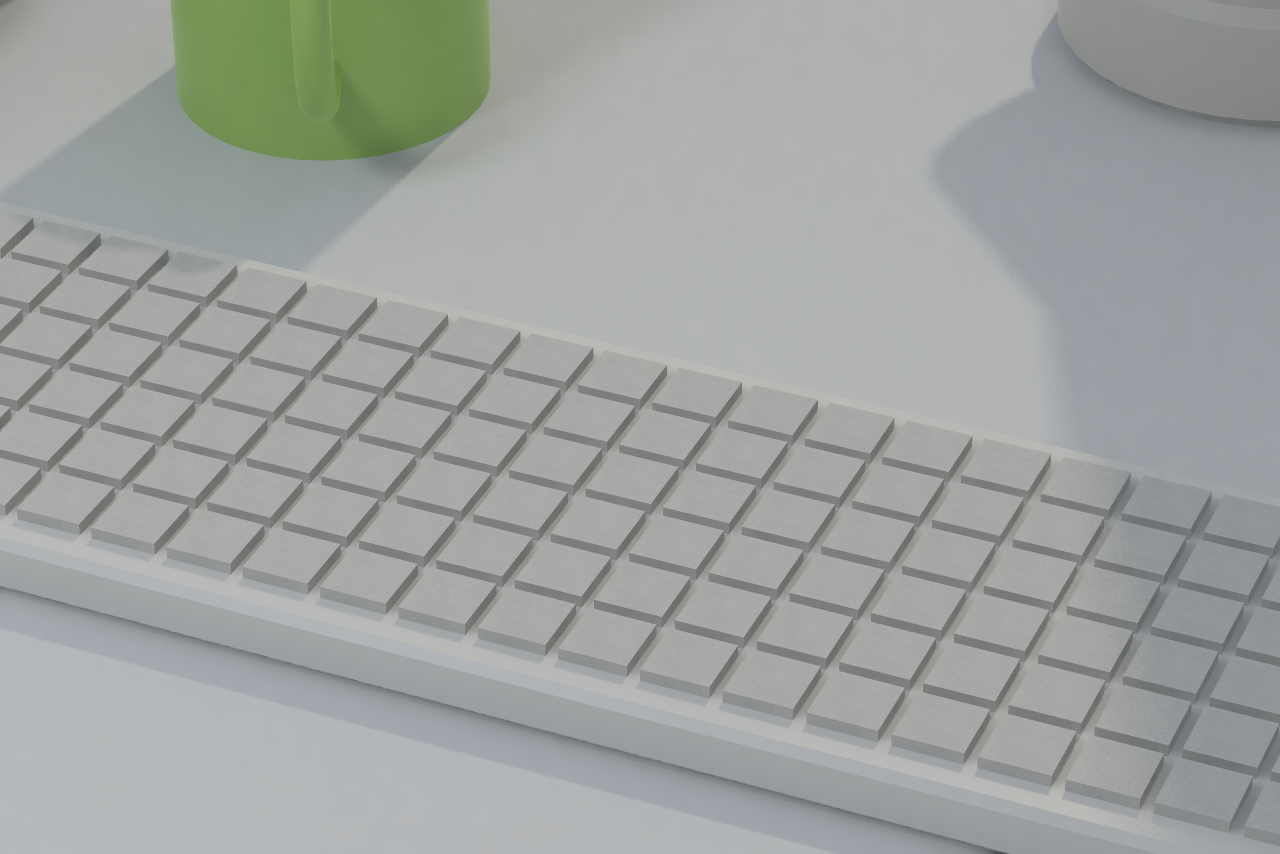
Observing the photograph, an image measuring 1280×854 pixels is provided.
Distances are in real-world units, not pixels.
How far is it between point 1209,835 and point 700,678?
0.114m

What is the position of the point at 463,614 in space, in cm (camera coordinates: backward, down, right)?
(-92.8, 4.0, -3.8)

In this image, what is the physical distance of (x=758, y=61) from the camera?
1165mm

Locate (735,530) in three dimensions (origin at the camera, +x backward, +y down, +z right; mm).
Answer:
(-958, 23, 21)

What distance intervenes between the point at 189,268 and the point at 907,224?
0.606ft

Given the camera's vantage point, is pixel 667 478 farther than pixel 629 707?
Yes

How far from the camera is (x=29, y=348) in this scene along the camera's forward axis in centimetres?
101.6

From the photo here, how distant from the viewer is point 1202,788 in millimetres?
877

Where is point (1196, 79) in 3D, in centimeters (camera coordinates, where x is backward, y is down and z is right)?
(-112.8, -9.1, 14.6)

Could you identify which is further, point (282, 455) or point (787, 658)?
point (282, 455)

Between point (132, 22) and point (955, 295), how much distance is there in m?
0.261

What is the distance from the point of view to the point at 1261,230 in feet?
3.579

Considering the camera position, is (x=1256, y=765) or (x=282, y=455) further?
(x=282, y=455)

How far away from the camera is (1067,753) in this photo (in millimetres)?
890

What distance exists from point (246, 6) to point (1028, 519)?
269 millimetres

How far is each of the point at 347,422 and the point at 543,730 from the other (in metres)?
0.106

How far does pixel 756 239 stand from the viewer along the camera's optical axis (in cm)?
108.8

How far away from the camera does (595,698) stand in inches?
35.80

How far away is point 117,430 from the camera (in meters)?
0.990

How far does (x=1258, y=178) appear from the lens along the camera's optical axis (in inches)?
43.79

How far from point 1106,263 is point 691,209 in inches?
4.22
